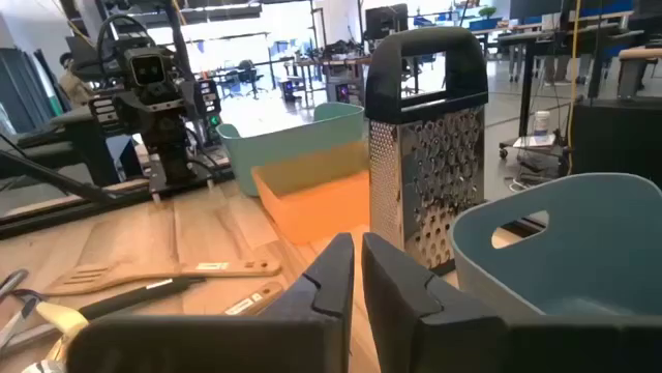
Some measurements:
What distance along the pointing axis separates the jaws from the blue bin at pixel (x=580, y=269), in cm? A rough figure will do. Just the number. 15
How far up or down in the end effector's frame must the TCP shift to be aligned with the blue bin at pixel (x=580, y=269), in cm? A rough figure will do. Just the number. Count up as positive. -11
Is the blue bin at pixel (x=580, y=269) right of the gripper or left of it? right
